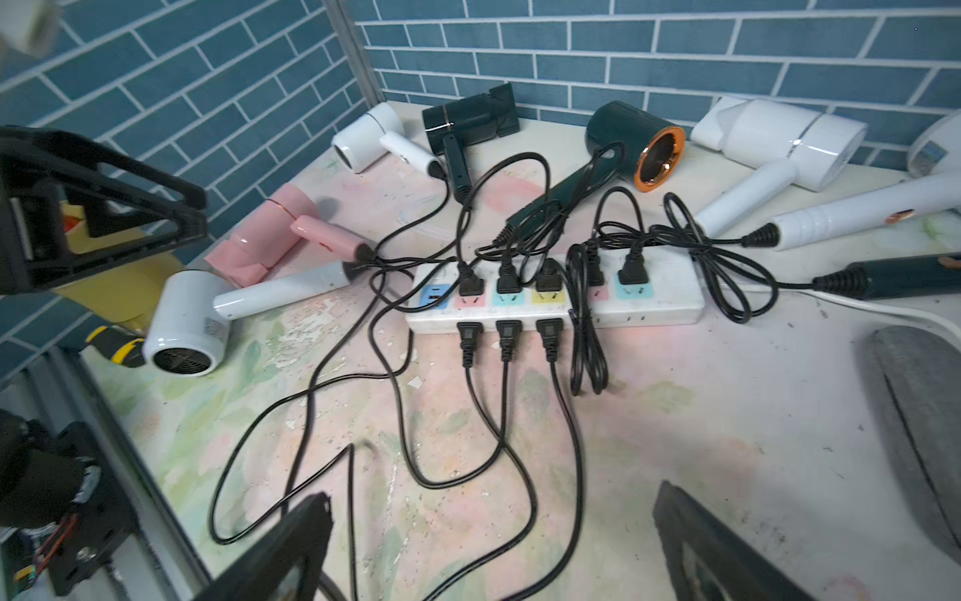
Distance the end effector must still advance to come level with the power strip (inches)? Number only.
8.8
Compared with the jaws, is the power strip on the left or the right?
right
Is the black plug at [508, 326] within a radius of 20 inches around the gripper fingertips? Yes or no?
Yes.
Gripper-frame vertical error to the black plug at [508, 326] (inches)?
down 3.1
